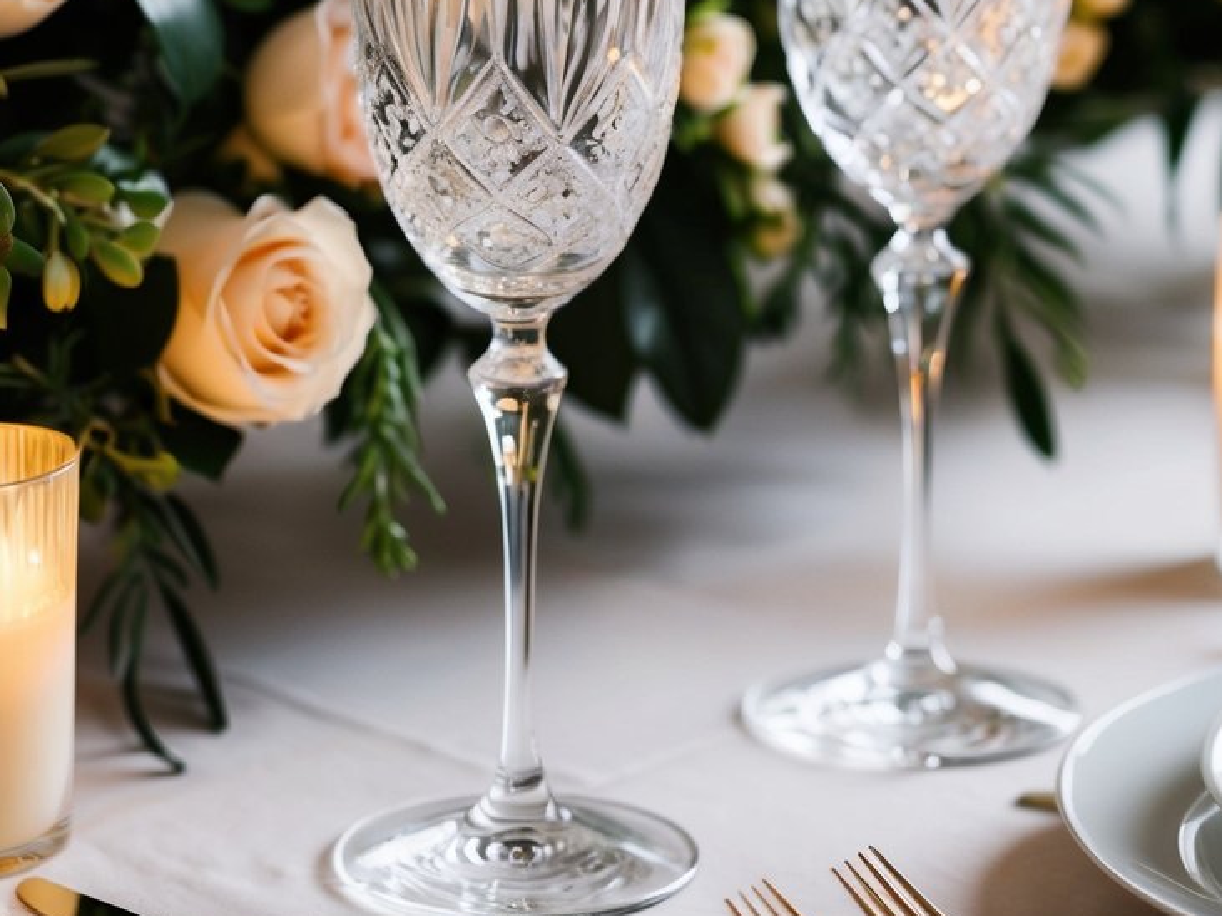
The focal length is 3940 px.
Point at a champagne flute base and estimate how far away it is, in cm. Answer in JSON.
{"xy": [510, 863], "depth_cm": 71.4}
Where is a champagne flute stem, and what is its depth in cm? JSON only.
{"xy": [519, 480], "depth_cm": 71.6}
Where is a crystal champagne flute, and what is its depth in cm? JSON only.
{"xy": [517, 139], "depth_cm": 69.0}
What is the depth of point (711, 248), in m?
0.89
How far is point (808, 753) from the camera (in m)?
0.77
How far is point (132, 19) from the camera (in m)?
0.80
